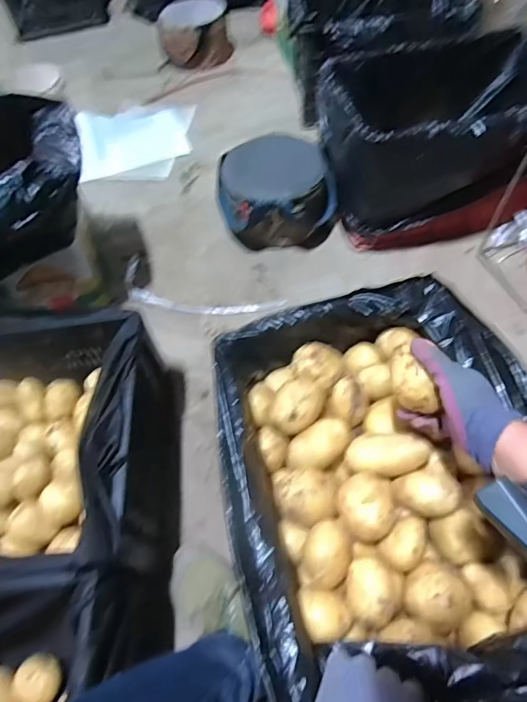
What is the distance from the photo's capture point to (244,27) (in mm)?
1632

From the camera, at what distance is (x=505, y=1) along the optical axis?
4.250 feet

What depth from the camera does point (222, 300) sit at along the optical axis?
1.019 metres

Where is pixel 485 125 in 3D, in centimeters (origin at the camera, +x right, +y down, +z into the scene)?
(42.3, -42.9, 80.7)

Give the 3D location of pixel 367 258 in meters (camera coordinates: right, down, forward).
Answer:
(0.250, -0.224, 1.022)

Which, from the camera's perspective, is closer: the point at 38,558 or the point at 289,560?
the point at 289,560

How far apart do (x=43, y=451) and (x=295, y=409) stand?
43.3cm

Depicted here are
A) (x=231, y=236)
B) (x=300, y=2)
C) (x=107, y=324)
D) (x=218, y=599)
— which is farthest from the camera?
(x=300, y=2)

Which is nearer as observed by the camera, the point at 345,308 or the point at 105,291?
the point at 345,308

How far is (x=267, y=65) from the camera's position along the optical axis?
5.063 feet

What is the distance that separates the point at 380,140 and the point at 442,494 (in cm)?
65.0

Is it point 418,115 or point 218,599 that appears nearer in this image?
point 218,599

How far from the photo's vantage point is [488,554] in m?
0.488

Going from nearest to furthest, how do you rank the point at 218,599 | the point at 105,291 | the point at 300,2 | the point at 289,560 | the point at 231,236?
the point at 289,560
the point at 218,599
the point at 105,291
the point at 231,236
the point at 300,2

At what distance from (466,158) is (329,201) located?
317 mm

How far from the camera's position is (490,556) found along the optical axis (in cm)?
48.9

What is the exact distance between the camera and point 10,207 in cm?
71.5

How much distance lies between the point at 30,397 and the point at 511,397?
0.769 m

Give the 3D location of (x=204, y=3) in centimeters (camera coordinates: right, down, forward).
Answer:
(-20.9, -123.7, 150.8)

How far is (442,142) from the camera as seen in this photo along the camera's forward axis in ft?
2.750

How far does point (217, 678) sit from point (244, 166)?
1006mm

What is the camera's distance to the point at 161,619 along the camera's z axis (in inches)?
24.97

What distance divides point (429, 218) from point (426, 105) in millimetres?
351
